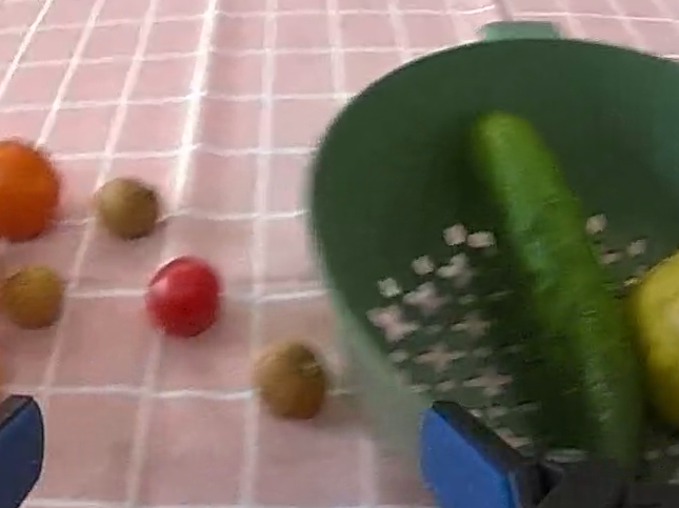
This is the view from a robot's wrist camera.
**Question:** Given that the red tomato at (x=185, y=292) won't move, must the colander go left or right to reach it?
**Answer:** left

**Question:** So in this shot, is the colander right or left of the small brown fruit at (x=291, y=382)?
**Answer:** right

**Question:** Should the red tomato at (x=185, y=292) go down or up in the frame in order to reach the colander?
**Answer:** up

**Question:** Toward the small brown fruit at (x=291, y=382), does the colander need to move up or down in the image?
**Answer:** down

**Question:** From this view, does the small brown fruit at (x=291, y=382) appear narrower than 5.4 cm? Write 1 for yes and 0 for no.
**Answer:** 1

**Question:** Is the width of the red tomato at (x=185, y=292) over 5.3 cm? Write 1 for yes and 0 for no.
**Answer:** 0

